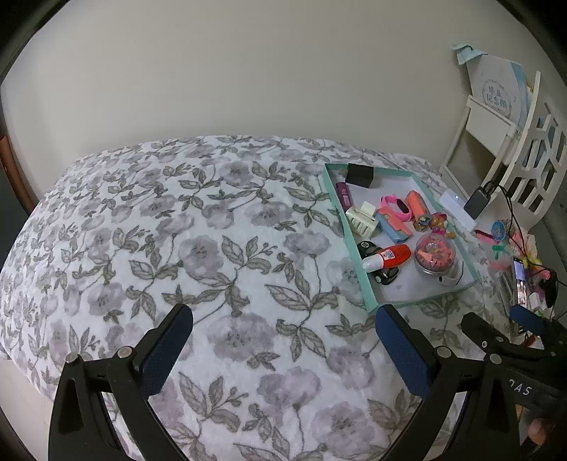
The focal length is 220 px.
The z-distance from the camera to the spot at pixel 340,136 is 52.9 centimeters.
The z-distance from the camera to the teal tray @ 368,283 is 24.2 centimeters.
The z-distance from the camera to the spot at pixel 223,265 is 28.2 centimeters.
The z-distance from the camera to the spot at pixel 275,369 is 20.5 centimeters.
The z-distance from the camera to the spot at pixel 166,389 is 17.4 centimeters.
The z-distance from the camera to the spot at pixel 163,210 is 34.0 centimeters.
